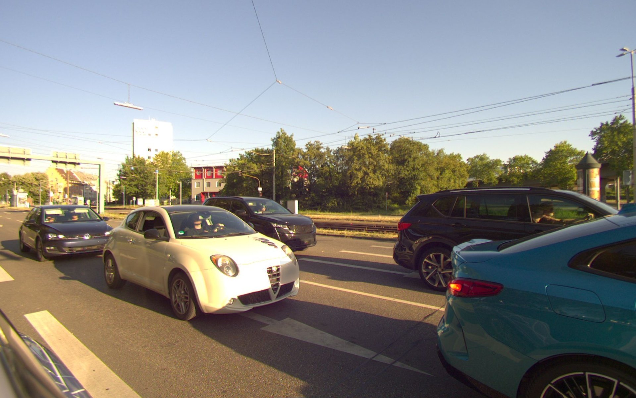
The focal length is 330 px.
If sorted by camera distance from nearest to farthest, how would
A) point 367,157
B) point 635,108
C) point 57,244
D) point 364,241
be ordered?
point 57,244, point 364,241, point 635,108, point 367,157

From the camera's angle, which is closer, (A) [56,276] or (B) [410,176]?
(A) [56,276]

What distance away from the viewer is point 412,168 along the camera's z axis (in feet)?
160

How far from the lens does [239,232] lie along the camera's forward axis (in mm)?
5046

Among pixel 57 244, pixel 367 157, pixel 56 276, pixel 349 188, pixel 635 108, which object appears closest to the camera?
pixel 56 276

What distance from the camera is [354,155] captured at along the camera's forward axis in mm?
47187

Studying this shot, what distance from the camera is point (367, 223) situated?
2463cm

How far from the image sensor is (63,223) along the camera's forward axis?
360 inches

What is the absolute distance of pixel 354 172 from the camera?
154ft

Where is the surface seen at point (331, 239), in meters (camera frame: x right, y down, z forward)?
(0.75, 1.65, 13.58)

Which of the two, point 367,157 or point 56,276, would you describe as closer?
point 56,276

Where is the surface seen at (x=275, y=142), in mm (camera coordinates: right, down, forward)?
(-7199, -10331, 63111)

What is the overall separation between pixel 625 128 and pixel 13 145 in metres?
87.2

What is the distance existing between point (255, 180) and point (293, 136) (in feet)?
39.3

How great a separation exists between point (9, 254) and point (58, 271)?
430cm

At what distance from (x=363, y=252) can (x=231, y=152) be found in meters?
18.9

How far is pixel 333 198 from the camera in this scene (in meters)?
51.0

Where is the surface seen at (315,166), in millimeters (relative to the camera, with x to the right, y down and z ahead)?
(437, -5207, 57246)

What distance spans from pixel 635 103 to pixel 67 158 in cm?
5506

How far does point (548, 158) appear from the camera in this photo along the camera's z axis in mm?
72591

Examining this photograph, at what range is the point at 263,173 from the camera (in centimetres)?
6557

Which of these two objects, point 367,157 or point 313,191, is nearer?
point 367,157

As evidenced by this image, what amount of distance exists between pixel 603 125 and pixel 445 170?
29420mm
